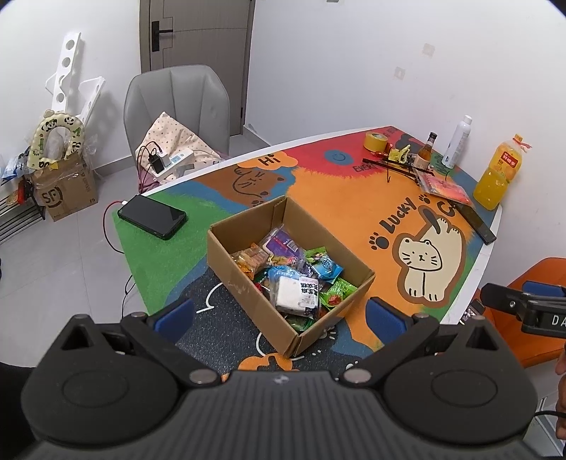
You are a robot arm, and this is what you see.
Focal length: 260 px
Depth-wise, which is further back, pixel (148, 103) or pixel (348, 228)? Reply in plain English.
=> Between pixel (148, 103) and pixel (348, 228), the more distant from the lens is pixel (148, 103).
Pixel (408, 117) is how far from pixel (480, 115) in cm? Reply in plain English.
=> The estimated distance from pixel (408, 117) to pixel (480, 115) is 35.4 cm.
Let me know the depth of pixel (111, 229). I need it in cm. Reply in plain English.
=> Pixel (111, 229) sits 135.1 cm from the camera.
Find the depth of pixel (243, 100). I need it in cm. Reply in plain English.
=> Pixel (243, 100) has a depth from the camera of 204.3 cm.
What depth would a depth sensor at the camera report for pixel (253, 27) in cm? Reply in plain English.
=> The estimated depth of pixel (253, 27) from the camera is 154.6 cm.
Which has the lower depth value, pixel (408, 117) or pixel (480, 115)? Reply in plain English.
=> Out of pixel (408, 117) and pixel (480, 115), closest to the camera is pixel (480, 115).
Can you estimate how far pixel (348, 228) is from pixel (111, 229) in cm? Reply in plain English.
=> Going straight from pixel (111, 229) to pixel (348, 228) covers 140.7 cm.
